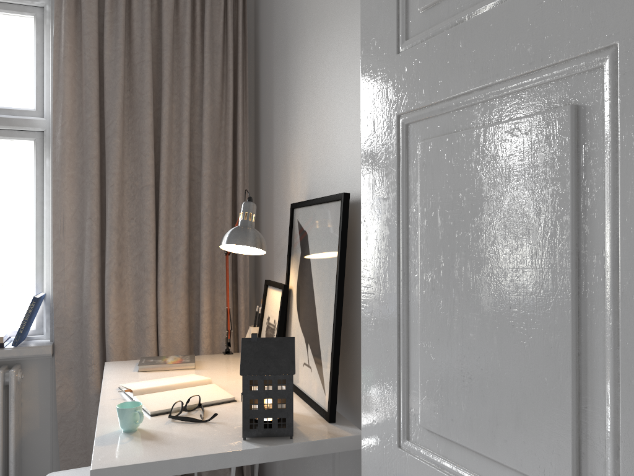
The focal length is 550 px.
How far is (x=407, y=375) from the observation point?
3.24 ft

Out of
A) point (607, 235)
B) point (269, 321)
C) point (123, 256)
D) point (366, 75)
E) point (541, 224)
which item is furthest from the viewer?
point (123, 256)

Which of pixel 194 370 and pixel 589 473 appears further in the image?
pixel 194 370

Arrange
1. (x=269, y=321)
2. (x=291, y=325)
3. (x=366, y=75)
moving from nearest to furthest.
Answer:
(x=366, y=75)
(x=291, y=325)
(x=269, y=321)

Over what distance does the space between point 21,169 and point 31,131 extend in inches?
6.9

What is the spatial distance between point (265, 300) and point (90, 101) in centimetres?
113

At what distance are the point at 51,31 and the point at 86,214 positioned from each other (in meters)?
0.82

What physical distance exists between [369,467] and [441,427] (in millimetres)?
255

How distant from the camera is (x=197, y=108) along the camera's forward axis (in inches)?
99.8

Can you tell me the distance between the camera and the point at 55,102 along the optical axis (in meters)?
2.31

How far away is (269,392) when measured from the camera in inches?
52.7

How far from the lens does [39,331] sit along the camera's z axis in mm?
2456

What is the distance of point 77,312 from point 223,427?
1.21 metres

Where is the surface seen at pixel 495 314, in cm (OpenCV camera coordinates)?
(26, 11, 80)

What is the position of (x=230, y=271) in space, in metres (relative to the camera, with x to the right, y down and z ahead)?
(-0.40, 0.16, 2.50)

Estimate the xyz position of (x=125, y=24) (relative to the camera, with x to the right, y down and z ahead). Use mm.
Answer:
(-847, -937, 2434)

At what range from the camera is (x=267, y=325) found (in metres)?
2.03

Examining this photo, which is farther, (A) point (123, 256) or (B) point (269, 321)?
(A) point (123, 256)

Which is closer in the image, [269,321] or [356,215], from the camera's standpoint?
[356,215]

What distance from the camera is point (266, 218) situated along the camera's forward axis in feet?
8.12

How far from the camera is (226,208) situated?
2514 millimetres

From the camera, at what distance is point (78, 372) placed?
2.35m

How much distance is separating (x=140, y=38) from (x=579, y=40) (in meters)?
2.14
